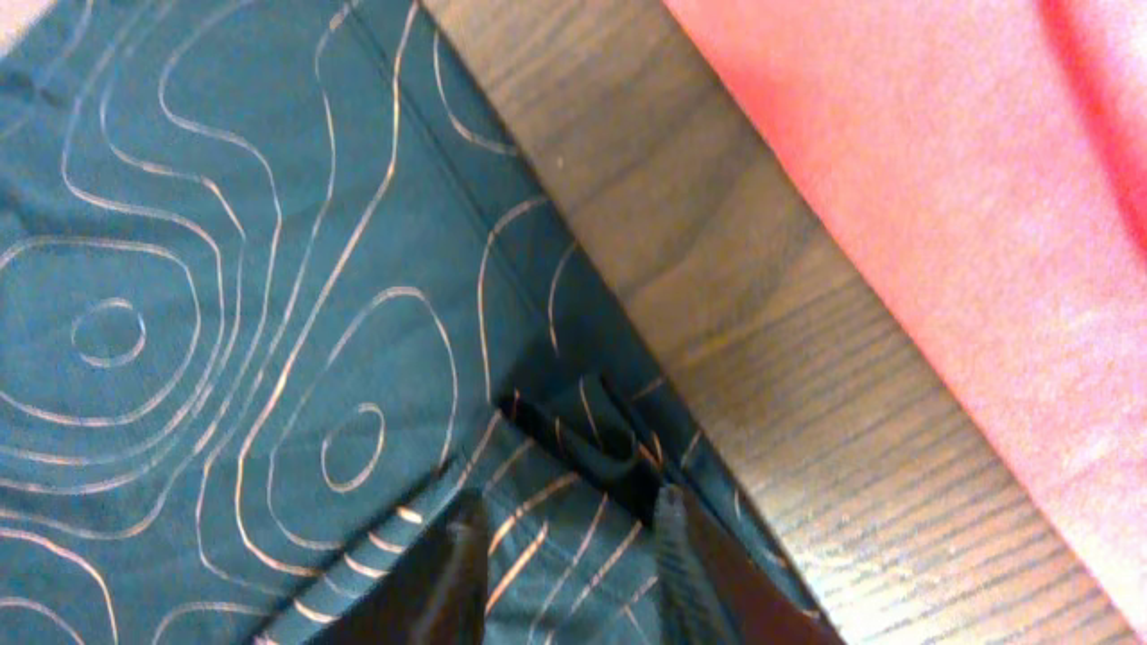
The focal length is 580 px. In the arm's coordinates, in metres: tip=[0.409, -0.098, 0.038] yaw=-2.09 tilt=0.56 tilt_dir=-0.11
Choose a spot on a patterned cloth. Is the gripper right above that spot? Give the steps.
Patterned cloth: at (305, 294)
Where the gripper would land: (615, 479)
Offset right in the picture ≈ -0.089 m
Offset up in the picture ≈ 0.046 m
Picture right, in the arm's axes = (cos(yaw), sin(yaw)) = (cos(-2.09), sin(-2.09)) = (-0.496, -0.868)
Picture up, in the arm's axes = (-sin(yaw), cos(yaw)) = (0.868, -0.496)
Move = offset right * picture right + offset up * picture up = -0.089 * (-0.496, -0.868) + 0.046 * (0.868, -0.496) = (0.084, 0.054) m
Target = tip + move = (0.409, -0.098) + (0.084, 0.054) = (0.493, -0.044) m
Distance to move = sqrt(0.084^2 + 0.054^2) = 0.100 m
Lined up (within 0.02 m)? 0.100 >= 0.02, so no
